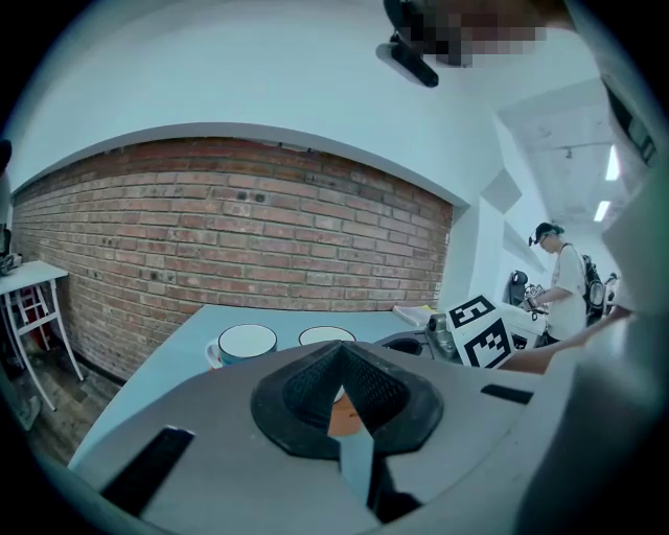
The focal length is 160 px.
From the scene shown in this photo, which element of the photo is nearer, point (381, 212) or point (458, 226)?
point (381, 212)

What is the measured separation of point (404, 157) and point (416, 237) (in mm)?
401

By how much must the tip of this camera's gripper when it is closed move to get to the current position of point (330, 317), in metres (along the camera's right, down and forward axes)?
(-0.034, 0.154, 0.522)

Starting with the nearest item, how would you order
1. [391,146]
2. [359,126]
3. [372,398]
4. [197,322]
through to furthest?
[372,398] < [197,322] < [359,126] < [391,146]

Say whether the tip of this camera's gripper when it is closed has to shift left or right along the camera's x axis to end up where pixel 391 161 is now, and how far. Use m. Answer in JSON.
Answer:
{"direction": "right", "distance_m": 0.201}

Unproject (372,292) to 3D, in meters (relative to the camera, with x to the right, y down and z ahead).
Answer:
(0.169, 0.120, 0.735)

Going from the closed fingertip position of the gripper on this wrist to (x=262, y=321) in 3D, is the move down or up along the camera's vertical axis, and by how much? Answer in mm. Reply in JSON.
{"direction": "down", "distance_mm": 139}

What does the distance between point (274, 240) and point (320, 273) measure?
0.734 ft

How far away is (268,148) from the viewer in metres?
0.506

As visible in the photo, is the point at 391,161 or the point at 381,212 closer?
the point at 391,161

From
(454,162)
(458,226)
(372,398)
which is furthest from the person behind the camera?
(458,226)

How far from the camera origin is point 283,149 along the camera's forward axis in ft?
1.720

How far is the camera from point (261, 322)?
0.503 meters

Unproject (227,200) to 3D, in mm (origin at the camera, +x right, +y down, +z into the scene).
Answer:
(-411, -251, 496)

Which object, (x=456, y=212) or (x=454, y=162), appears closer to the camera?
(x=454, y=162)

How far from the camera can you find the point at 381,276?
0.736 meters

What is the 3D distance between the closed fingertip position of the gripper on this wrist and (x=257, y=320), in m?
0.513

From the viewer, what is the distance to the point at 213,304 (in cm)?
53.1

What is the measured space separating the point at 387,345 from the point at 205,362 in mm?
391

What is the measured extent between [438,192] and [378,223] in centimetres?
37.1

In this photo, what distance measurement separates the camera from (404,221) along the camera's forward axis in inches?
28.81

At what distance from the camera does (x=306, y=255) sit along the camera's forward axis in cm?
62.0

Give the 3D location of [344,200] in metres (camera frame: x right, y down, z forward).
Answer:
(0.031, -0.280, 0.631)

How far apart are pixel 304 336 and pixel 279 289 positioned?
0.436 m

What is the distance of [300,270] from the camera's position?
621 mm

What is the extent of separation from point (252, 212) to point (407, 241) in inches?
27.98

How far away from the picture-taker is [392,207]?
2.305 ft
